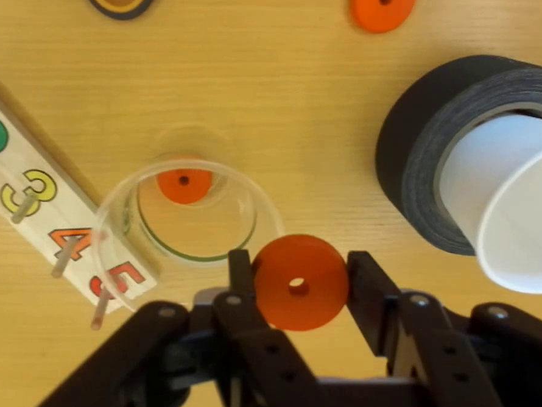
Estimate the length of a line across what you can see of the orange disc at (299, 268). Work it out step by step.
Physical span: about 3.6 cm
Opposite edges: (295, 234), (307, 330)
Span in the image = sqrt((307 - 295)^2 + (330 - 234)^2) = 97 px
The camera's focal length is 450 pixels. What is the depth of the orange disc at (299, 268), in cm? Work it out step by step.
Distance from the camera = focal length * physical span / span in the image = 450 * 3.6 / 97 = 16.7 cm
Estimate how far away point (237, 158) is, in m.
0.31
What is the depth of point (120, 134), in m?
0.30
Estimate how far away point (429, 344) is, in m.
0.10
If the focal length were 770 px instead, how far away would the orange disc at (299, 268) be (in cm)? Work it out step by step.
Distance from the camera = focal length * physical span / span in the image = 770 * 3.6 / 97 = 28.6 cm
